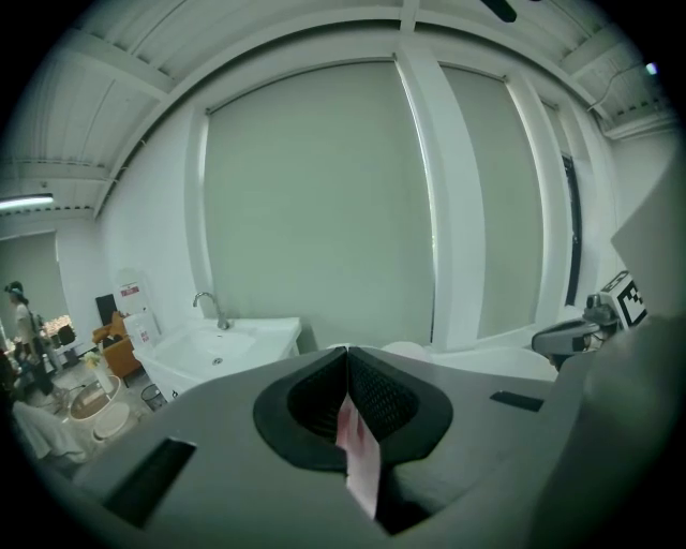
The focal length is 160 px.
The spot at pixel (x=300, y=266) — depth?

100.7 centimetres

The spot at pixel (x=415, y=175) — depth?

84.8 centimetres

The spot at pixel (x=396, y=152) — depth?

83.4 centimetres

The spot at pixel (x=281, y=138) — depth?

87.8 centimetres

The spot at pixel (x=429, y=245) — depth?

91.2 centimetres

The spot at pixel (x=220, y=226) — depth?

102.1 centimetres

